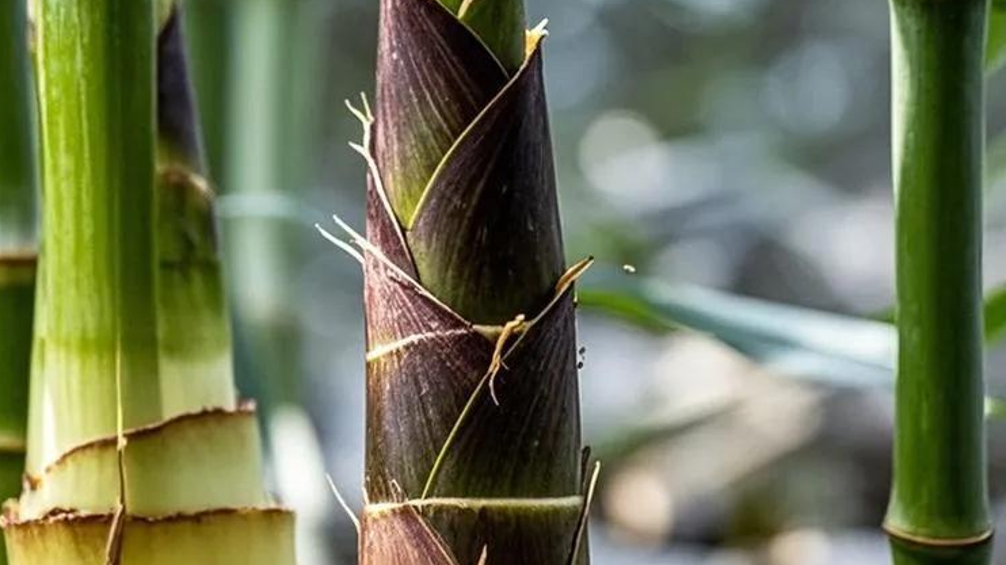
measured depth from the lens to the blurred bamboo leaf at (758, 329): 81 cm.
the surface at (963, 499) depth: 74 cm.
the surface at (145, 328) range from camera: 70 cm.
